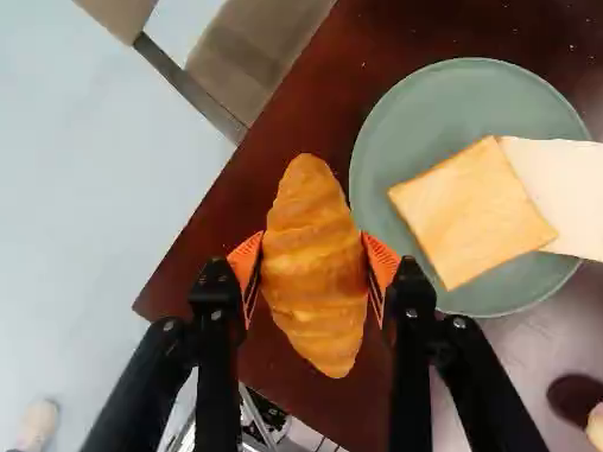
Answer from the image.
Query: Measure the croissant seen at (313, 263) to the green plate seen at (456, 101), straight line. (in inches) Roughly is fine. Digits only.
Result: 10
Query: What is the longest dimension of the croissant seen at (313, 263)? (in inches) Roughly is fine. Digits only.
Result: 5
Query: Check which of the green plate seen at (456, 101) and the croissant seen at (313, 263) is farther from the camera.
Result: green plate
